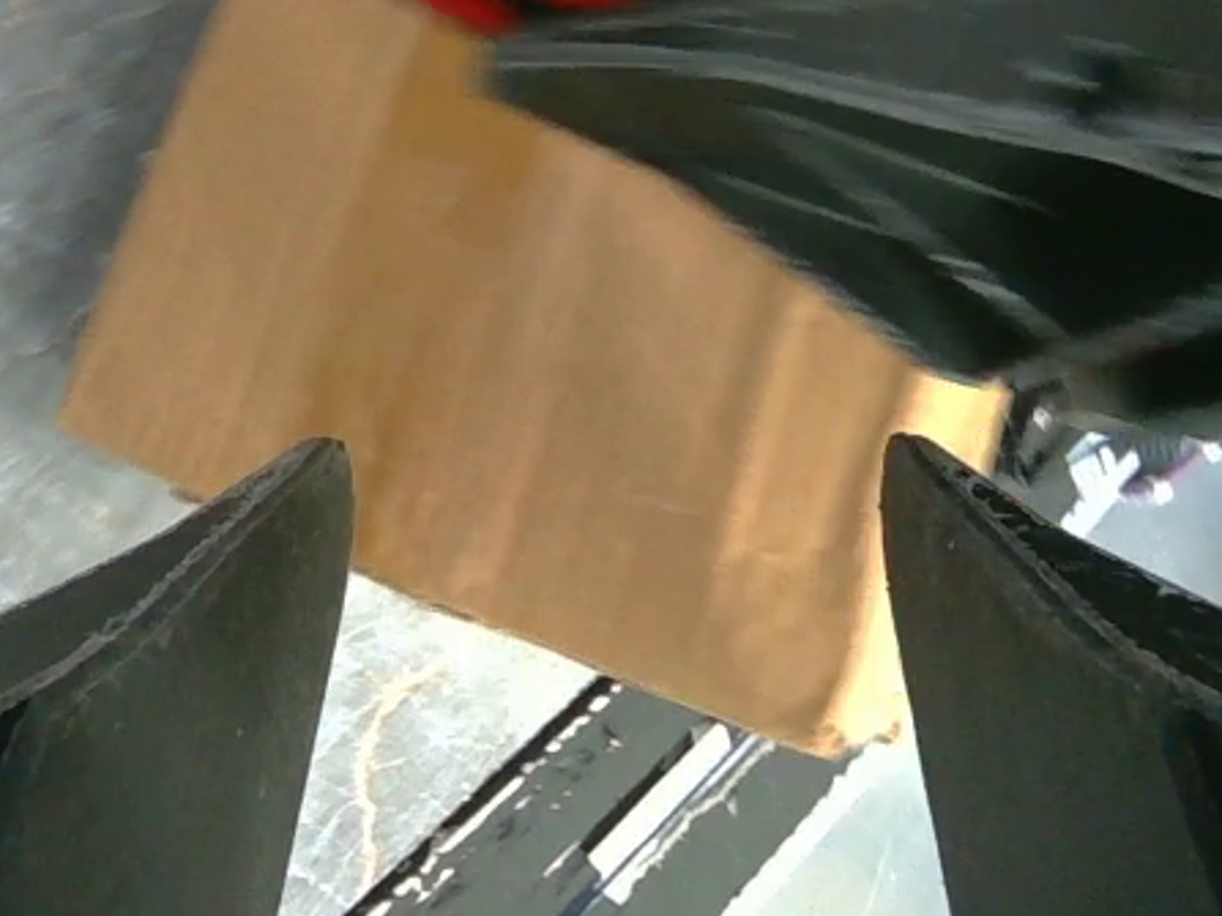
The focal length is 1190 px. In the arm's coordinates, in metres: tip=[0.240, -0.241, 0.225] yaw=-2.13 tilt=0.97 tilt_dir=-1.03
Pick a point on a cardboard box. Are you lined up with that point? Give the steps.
Cardboard box: pixel (416, 285)
Where the gripper would land if lowered straight down: (302, 366)
Gap right in the image ≈ 0.019 m
Gap up in the image ≈ 0.018 m
Image right, in the arm's axes = (cos(yaw), sin(yaw)) = (cos(-2.13), sin(-2.13)) = (-0.531, -0.848)
Image up, in the arm's axes = (-sin(yaw), cos(yaw)) = (0.848, -0.531)
Move = gap right × image right + gap up × image up = 0.019 × (-0.531, -0.848) + 0.018 × (0.848, -0.531) = (0.005, -0.026) m
New position = tip + move = (0.240, -0.241) + (0.005, -0.026) = (0.245, -0.267) m
Distance to move = √(0.005² + (-0.026)²) = 0.026 m
Lined up (within 0.02 m)? 0.026 ≥ 0.02, so no
